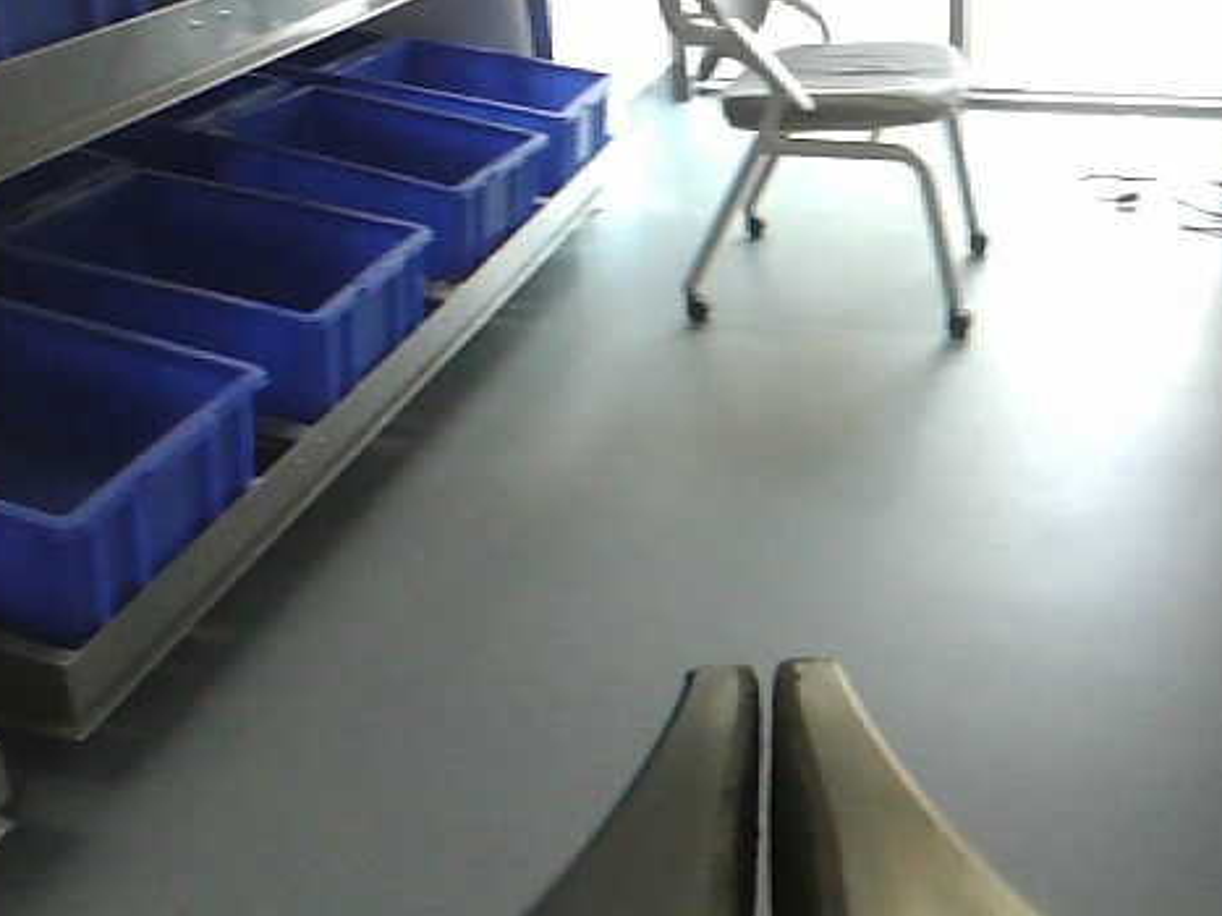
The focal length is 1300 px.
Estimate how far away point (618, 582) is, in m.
1.79
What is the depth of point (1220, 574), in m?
1.76
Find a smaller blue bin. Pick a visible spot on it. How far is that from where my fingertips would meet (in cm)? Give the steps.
Where the fingertips would meet: pixel (758, 756), depth ≈ 12.0 cm
Smaller blue bin: pixel (344, 134), depth ≈ 246.0 cm
Ahead = object depth - fingertip depth = 246.0 - 12.0 = 234.0 cm
Right of the fingertips ≈ -77.9 cm
Down from the fingertips ≈ -59.3 cm
Straight-line distance = sqrt(ahead^2 + right^2 + down^2) = sqrt(234.0^2 + (-77.9)^2 + (-59.3)^2) = 253.7 cm
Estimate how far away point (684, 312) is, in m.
2.60
